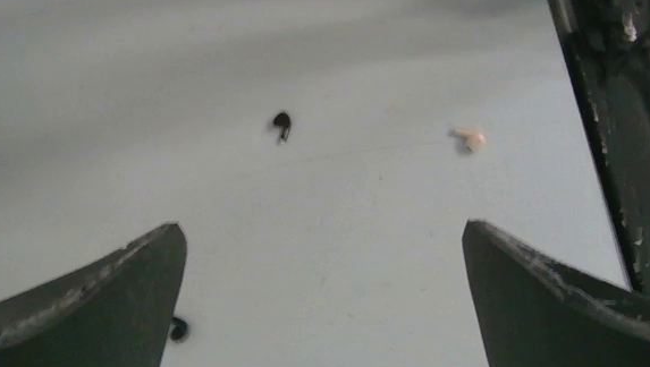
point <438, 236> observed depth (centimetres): 42
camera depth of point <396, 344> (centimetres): 39
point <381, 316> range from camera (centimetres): 40
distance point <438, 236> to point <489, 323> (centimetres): 30
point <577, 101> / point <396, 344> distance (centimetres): 28
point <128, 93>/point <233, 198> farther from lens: point <128, 93>
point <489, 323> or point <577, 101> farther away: point <577, 101>
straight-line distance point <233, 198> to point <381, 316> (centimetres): 18
